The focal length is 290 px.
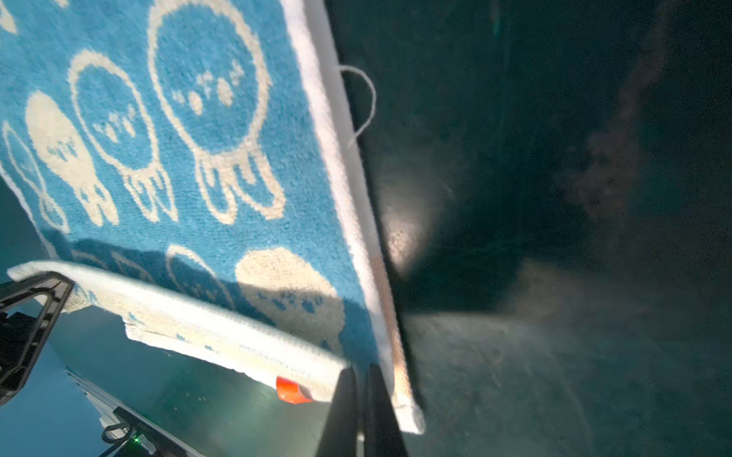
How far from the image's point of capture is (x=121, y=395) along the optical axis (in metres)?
0.43

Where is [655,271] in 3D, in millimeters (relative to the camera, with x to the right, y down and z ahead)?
(66, 9, 68)

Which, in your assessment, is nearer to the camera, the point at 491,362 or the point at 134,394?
the point at 491,362

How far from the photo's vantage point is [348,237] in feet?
0.29

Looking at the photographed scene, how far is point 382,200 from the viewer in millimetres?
88

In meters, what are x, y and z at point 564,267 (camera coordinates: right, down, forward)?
(0.050, 0.009, 0.076)

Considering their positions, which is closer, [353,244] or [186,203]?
[353,244]

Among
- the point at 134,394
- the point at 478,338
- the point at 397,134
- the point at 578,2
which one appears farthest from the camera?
the point at 134,394

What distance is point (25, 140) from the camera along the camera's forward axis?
150mm

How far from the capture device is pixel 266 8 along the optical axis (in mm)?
66

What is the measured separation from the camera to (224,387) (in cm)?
21.9

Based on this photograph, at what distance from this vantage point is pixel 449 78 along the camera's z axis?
6.7 cm

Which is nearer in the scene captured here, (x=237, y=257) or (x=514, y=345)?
(x=514, y=345)

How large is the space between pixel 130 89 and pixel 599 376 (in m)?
0.17

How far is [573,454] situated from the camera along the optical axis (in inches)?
4.08

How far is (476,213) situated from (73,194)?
210 millimetres

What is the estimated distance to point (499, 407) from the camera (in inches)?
4.23

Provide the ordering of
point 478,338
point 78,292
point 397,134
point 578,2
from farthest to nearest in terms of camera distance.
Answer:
point 78,292
point 478,338
point 397,134
point 578,2

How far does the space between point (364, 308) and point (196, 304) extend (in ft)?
0.28

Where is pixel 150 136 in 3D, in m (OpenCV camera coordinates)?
(-0.081, -0.032, 0.103)

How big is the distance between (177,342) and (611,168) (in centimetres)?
22.5

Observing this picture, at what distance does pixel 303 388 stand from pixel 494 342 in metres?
0.09

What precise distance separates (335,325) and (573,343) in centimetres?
7.4
